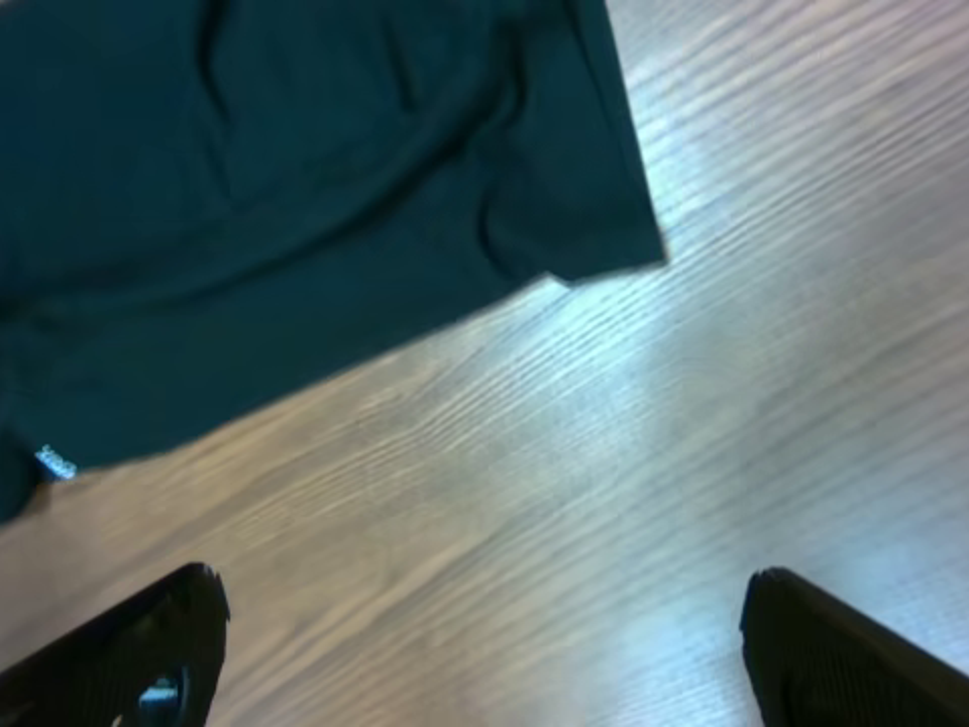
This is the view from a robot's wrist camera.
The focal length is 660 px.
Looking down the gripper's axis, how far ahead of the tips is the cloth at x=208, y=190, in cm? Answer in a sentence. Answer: To be level with the cloth at x=208, y=190, the gripper must still advance 32.5 cm.
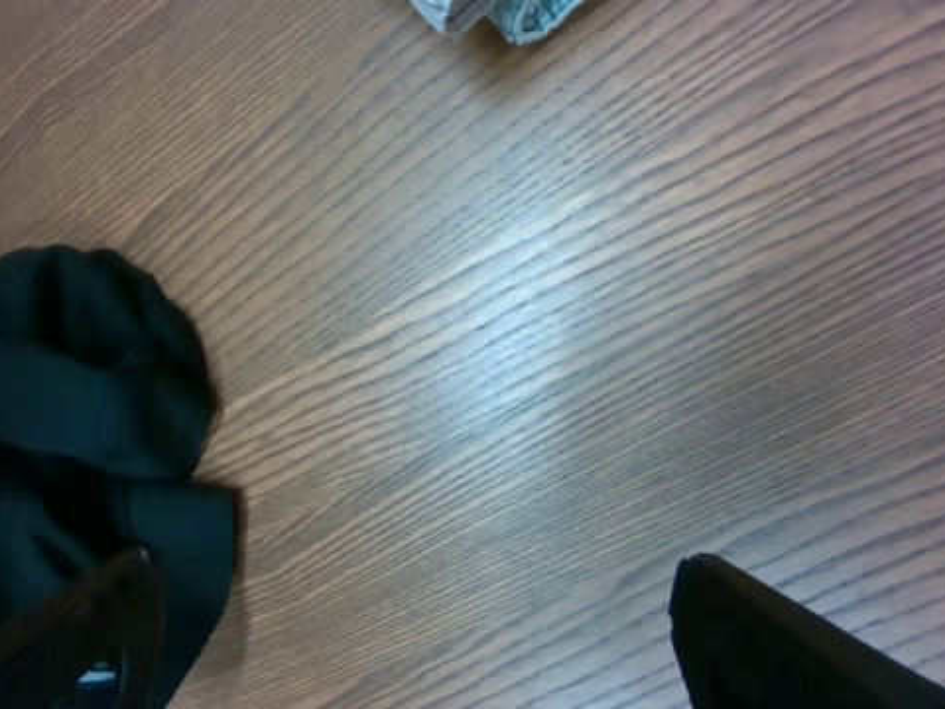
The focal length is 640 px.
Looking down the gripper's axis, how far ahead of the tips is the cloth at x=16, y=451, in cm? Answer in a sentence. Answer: To be level with the cloth at x=16, y=451, the gripper must still advance 19.8 cm.
